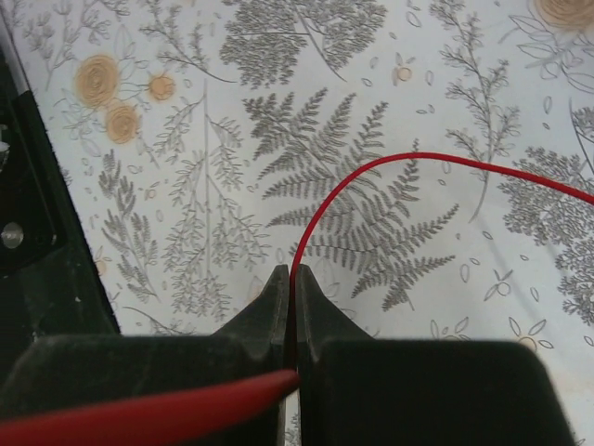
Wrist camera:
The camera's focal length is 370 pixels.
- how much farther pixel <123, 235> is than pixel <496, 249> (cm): 6.0
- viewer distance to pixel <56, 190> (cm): 27.0
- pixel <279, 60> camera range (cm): 23.0
